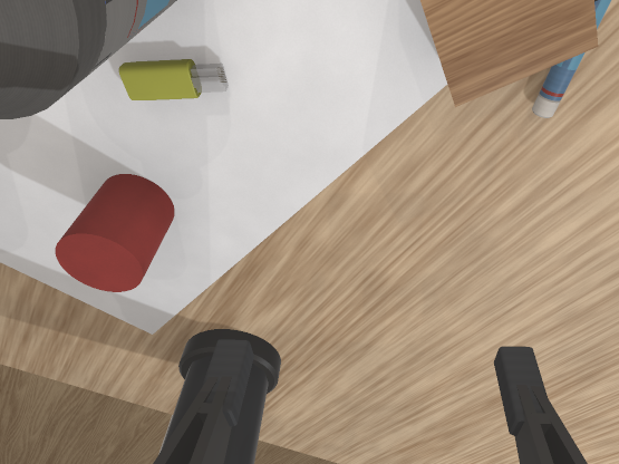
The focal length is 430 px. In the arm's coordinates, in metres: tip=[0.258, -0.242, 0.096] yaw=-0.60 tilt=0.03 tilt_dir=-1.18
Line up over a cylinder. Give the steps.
Cylinder: at (116, 233)
Going straight down, the gripper lands at: (370, 90)
Offset right in the picture ≈ -0.137 m
Offset up in the picture ≈ -0.056 m
Picture right, in the arm's axes = (cos(yaw), sin(yaw)) = (cos(-0.60), sin(-0.60)) = (0.825, -0.565)
Picture up, in the arm's axes = (-sin(yaw), cos(yaw)) = (0.565, 0.825)
Move = offset right * picture right + offset up * picture up = -0.137 * (0.825, -0.565) + (-0.056) * (0.565, 0.825) = (-0.145, 0.031) m
New position = tip + move = (0.258, -0.242) + (-0.145, 0.031) = (0.113, -0.211) m
Length of the move = sqrt((-0.145)^2 + 0.031^2) = 0.148 m
Lined up before the move (within 0.02 m)? 0.148 >= 0.02, so no
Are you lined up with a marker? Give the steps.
Marker: at (562, 75)
Going straight down, the gripper lands at: (370, 90)
Offset right in the picture ≈ 0.093 m
Offset up in the picture ≈ 0.011 m
Picture right, in the arm's axes = (cos(yaw), sin(yaw)) = (cos(-0.60), sin(-0.60)) = (0.825, -0.565)
Picture up, in the arm's axes = (-sin(yaw), cos(yaw)) = (0.565, 0.825)
Move = offset right * picture right + offset up * picture up = 0.093 * (0.825, -0.565) + 0.011 * (0.565, 0.825) = (0.083, -0.043) m
New position = tip + move = (0.258, -0.242) + (0.083, -0.043) = (0.341, -0.285) m
Length of the move = sqrt(0.083^2 + (-0.043)^2) = 0.093 m
Lined up (within 0.02 m)? 0.093 >= 0.02, so no
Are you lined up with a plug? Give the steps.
Plug: at (172, 79)
Going straight down, the gripper lands at: (370, 90)
Offset right in the picture ≈ -0.098 m
Offset up in the picture ≈ 0.010 m
Picture right, in the arm's axes = (cos(yaw), sin(yaw)) = (cos(-0.60), sin(-0.60)) = (0.825, -0.565)
Picture up, in the arm's axes = (-sin(yaw), cos(yaw)) = (0.565, 0.825)
Move = offset right * picture right + offset up * picture up = -0.098 * (0.825, -0.565) + 0.010 * (0.565, 0.825) = (-0.075, 0.064) m
New position = tip + move = (0.258, -0.242) + (-0.075, 0.064) = (0.183, -0.178) m
Length of the move = sqrt((-0.075)^2 + 0.064^2) = 0.099 m
Lined up (within 0.02 m)? 0.099 >= 0.02, so no
